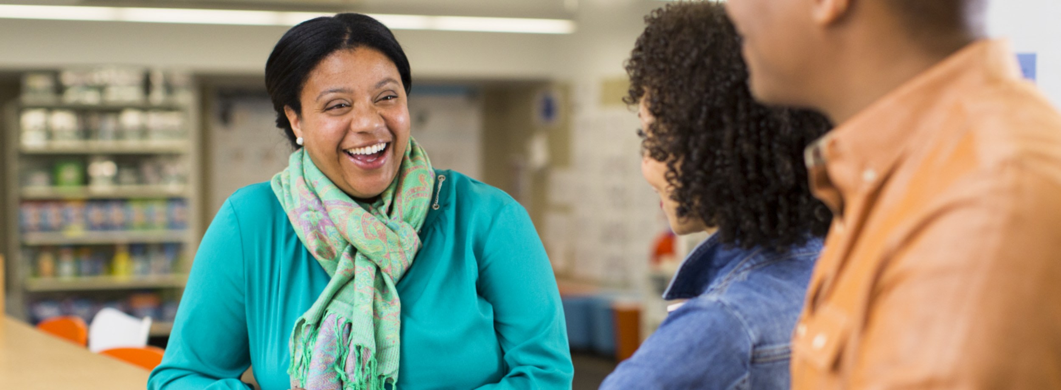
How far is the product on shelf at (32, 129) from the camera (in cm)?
697.7
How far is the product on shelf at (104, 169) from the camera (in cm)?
718.4
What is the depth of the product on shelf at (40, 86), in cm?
705.5
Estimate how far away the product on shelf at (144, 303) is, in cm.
738.3
